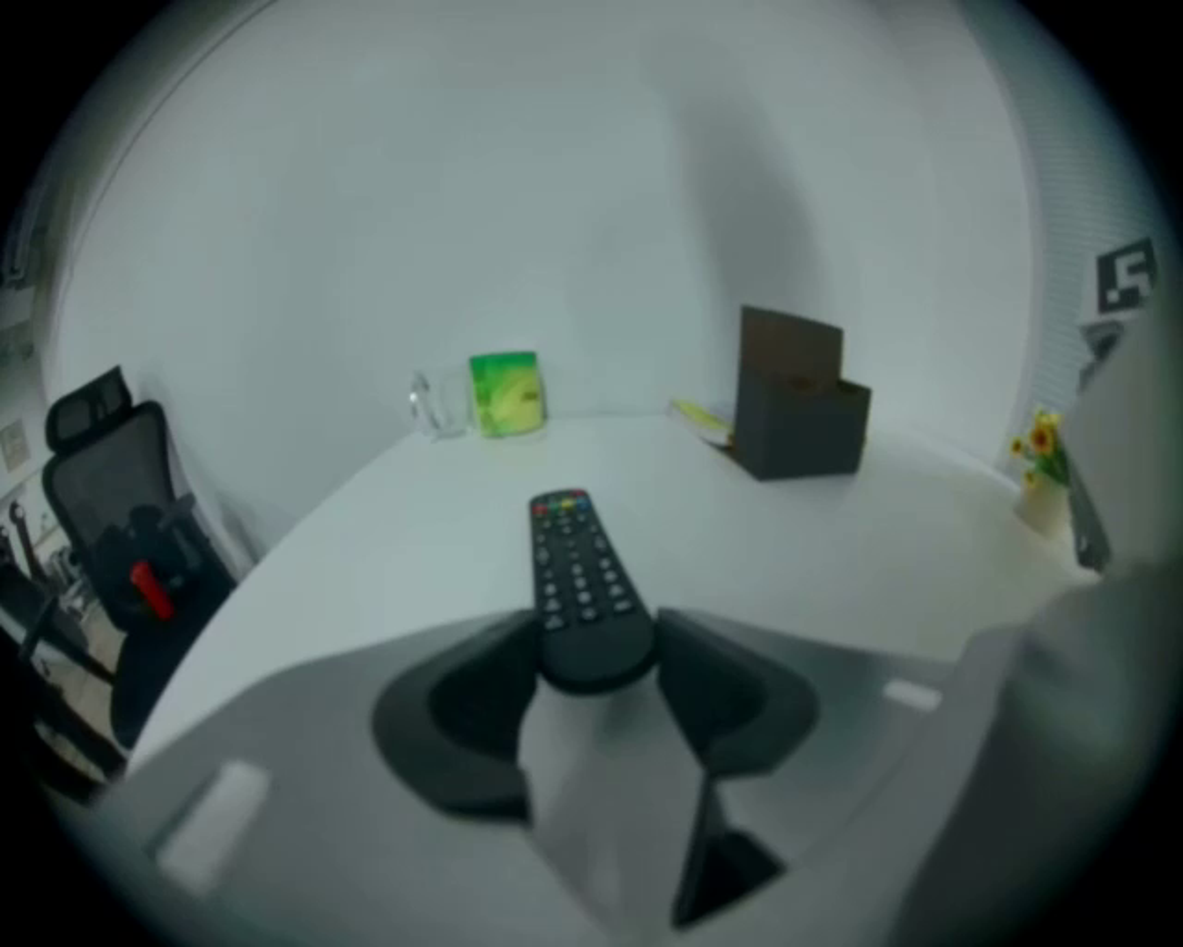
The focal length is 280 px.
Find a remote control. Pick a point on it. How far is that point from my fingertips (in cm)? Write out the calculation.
Where the fingertips would meet: pixel (613, 602), depth ≈ 11.0 cm
Remote control: pixel (585, 585), depth ≈ 11.4 cm
Ahead = object depth - fingertip depth = 11.4 - 11.0 = 0.4 cm
Right of the fingertips ≈ -1.2 cm
Down from the fingertips ≈ -0.6 cm
Total distance = √(ahead² + right² + down²) = √(0.4² + (-1.2)² + (-0.6)²) = 1.4 cm
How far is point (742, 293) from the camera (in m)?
0.37
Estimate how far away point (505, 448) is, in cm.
32.7
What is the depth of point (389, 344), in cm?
36.0
